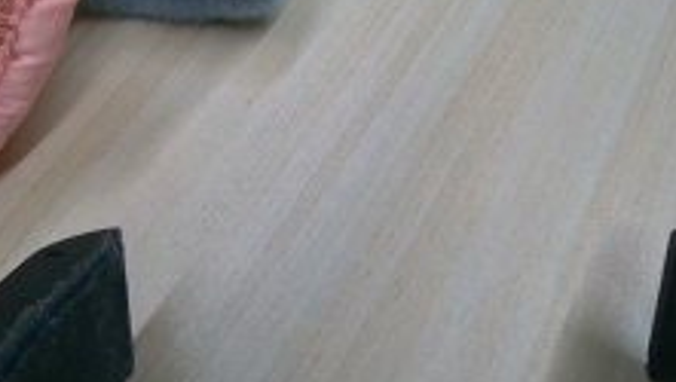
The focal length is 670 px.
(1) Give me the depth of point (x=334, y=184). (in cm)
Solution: Approximately 11.9 cm.
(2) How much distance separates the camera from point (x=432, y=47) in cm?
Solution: 13.5 cm or so.
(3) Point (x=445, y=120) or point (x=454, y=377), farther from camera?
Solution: Point (x=445, y=120) is the farther one.
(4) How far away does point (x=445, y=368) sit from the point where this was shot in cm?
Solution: Somewhere near 10.2 cm.
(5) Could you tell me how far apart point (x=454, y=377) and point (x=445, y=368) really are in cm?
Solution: Straight line: 0.2 cm.
